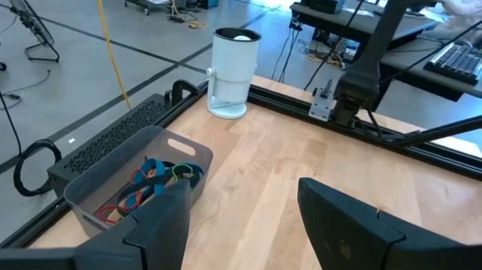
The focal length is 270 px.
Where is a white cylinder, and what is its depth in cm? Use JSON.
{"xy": [232, 75], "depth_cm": 60.2}
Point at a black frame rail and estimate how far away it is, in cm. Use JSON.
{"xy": [424, 151], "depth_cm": 63.6}
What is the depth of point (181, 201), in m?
0.09
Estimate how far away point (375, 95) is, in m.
0.61
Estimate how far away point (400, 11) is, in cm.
54.4
